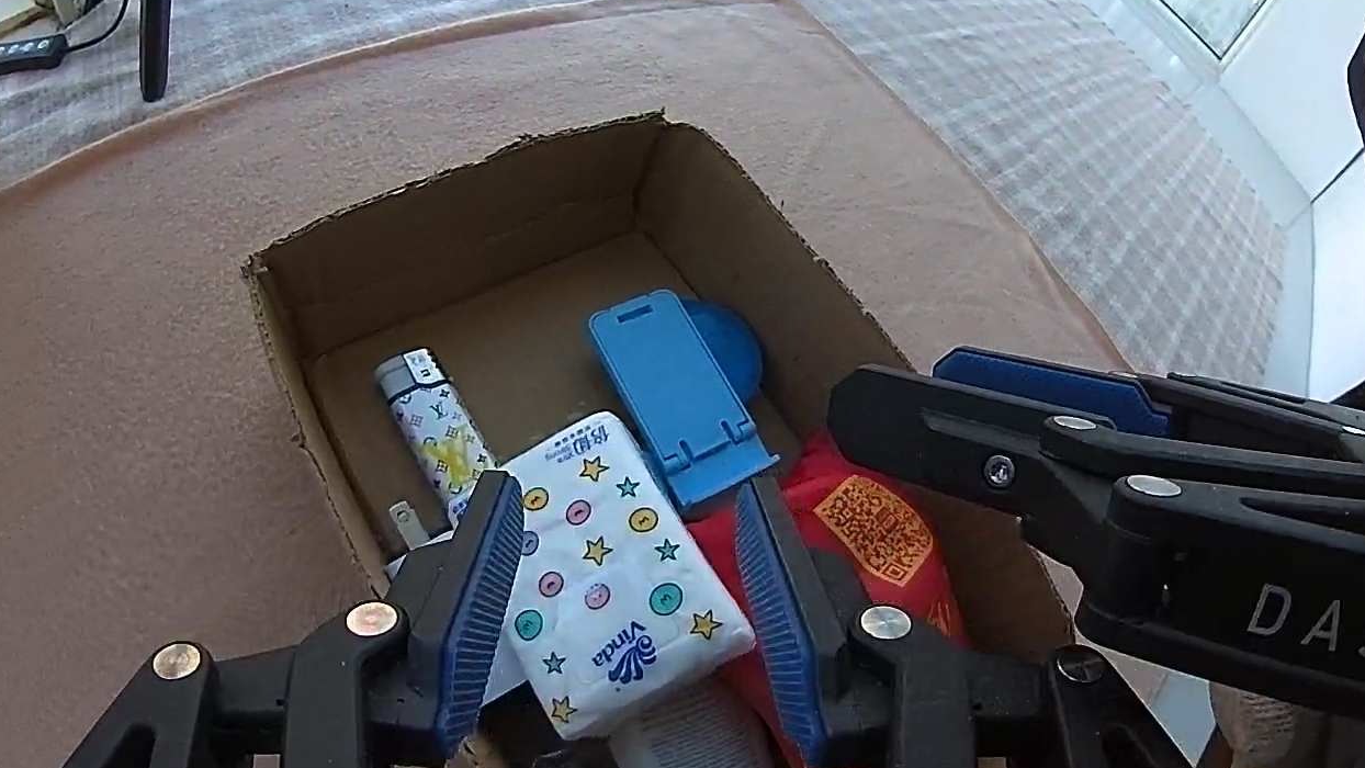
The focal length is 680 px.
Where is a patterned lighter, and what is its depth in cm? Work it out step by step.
Position in the image: (435, 421)
Edges: (409, 447), (470, 416)
Apparent span = √((470 - 409)² + (447 - 416)²) = 68 px
Physical span ≈ 2.3 cm
Depth = focal length · physical span / apparent span = 680 · 2.3 / 68 = 23.0 cm
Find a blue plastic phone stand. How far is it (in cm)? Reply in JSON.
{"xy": [681, 399], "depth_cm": 22.6}
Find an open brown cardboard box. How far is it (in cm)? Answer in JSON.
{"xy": [451, 268], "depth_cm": 23.7}
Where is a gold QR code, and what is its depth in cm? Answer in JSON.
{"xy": [879, 542], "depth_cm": 17.8}
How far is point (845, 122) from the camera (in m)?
0.384
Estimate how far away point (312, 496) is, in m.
0.205
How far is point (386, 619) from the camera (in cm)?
7.4
